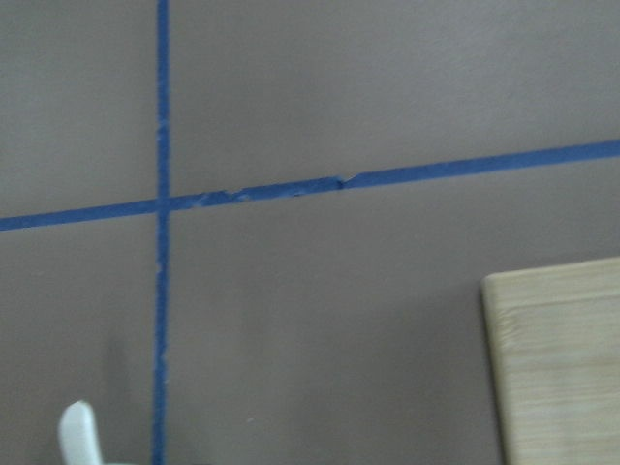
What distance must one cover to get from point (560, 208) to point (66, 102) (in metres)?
0.37

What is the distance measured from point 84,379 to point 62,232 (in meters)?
0.11

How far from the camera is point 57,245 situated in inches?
13.21

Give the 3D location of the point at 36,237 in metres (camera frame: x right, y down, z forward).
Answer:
(-0.209, 0.005, 0.341)

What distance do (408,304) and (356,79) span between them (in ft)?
0.51

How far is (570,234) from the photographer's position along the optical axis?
0.27 m

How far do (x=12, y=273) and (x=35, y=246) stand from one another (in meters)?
0.03

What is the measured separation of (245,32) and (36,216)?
8.37 inches

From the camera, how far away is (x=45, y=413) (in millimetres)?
315

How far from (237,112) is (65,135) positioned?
143 millimetres

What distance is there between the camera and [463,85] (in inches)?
11.51

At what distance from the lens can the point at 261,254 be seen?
0.30 m

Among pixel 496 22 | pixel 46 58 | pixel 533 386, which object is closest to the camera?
pixel 533 386

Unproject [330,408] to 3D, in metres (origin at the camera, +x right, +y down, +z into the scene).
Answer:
(0.012, 0.110, 0.277)

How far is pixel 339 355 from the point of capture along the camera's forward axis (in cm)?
28.1

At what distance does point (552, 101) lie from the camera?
0.916 feet

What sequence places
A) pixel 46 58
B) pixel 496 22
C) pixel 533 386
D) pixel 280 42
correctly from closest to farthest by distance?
1. pixel 533 386
2. pixel 496 22
3. pixel 280 42
4. pixel 46 58

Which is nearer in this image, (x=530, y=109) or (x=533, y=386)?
(x=533, y=386)

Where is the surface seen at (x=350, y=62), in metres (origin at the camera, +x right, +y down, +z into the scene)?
(0.027, -0.117, 0.311)

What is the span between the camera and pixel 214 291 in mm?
304

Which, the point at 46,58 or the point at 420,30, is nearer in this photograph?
the point at 420,30

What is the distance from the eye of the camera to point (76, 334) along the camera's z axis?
32.0 centimetres

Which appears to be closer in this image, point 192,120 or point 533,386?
point 533,386
